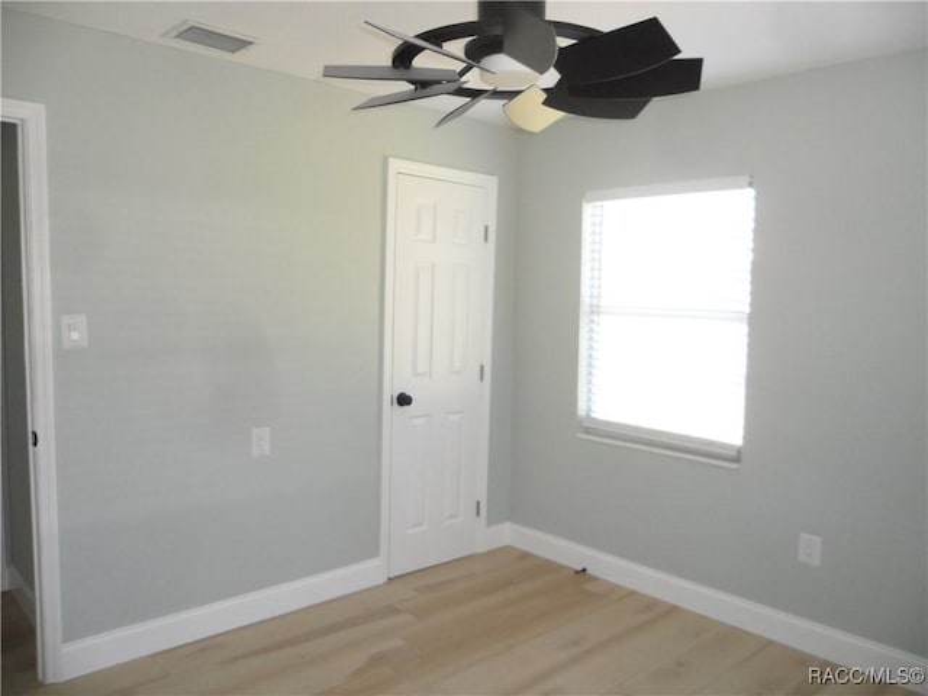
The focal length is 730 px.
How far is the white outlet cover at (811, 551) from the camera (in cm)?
312.3
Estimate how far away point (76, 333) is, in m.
2.717
